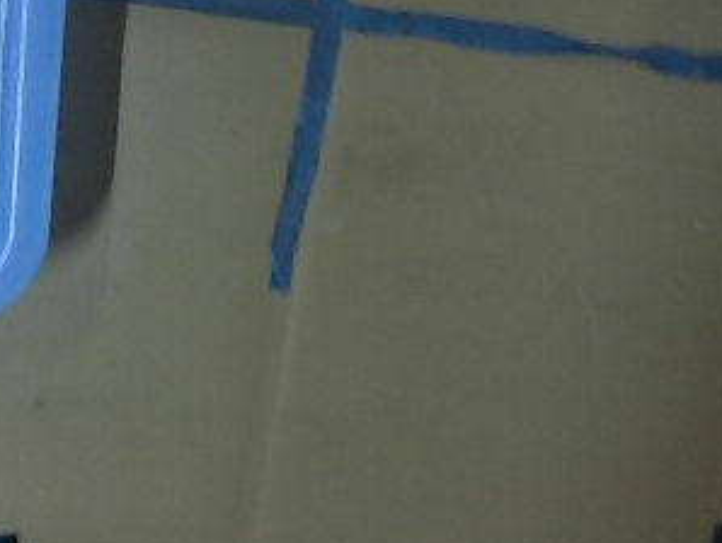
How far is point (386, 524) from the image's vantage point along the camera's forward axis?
44.6 cm

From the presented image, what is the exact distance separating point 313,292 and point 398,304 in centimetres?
3.1

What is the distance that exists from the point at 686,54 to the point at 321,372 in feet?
0.553

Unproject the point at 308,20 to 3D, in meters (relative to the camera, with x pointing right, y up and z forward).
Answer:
(-0.017, 0.082, 0.364)

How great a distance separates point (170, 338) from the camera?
1.346 ft

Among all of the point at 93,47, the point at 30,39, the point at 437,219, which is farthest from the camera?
the point at 437,219

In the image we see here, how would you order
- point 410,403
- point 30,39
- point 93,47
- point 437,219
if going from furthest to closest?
point 410,403 > point 437,219 > point 93,47 > point 30,39

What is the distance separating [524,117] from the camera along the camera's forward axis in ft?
1.252

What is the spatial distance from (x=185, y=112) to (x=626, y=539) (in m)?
0.236

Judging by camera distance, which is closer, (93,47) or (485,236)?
(93,47)

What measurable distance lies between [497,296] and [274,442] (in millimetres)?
100

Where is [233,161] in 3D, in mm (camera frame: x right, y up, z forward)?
(-44, 38, 383)

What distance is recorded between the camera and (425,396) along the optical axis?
16.69 inches

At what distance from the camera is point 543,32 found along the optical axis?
36.9 cm

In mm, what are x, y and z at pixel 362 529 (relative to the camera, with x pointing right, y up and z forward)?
(0, -98, 447)

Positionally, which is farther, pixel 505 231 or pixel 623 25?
pixel 505 231

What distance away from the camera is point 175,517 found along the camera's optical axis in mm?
442

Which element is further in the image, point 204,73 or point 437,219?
point 437,219

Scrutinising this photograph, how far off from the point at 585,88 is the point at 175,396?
18.4 centimetres

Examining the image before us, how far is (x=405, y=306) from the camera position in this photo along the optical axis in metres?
0.409

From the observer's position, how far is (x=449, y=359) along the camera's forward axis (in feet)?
1.372

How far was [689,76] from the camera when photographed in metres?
0.378

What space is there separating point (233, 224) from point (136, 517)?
0.128 m
